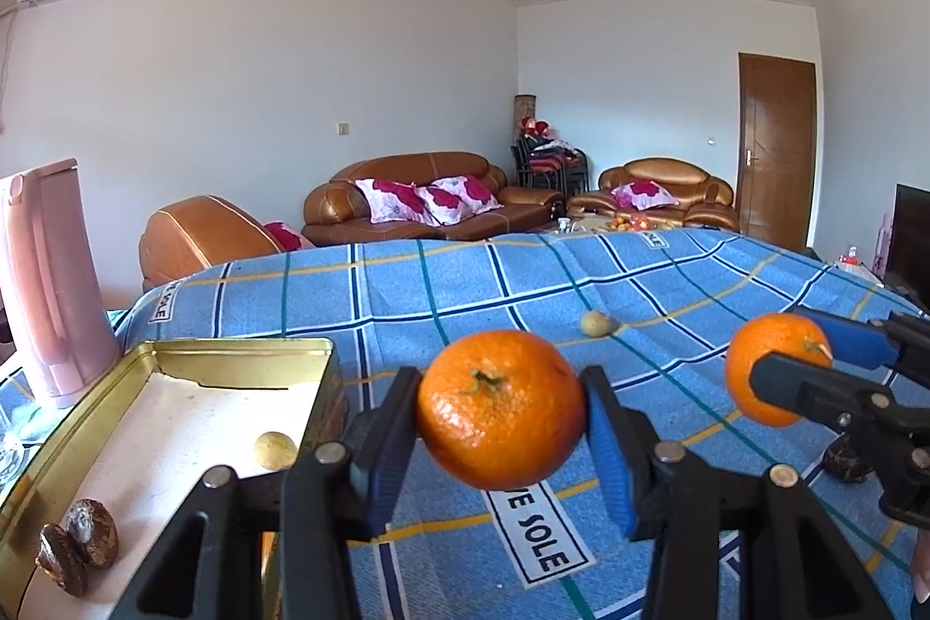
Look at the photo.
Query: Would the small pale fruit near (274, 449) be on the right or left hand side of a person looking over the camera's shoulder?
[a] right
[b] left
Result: b
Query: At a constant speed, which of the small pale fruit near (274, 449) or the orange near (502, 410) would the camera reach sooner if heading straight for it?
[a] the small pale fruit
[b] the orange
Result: b
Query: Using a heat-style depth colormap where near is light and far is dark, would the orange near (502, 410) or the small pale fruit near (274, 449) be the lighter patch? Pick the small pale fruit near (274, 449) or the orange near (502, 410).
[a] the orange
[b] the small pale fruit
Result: a
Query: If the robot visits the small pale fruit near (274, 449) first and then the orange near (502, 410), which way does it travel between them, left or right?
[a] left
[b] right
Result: b
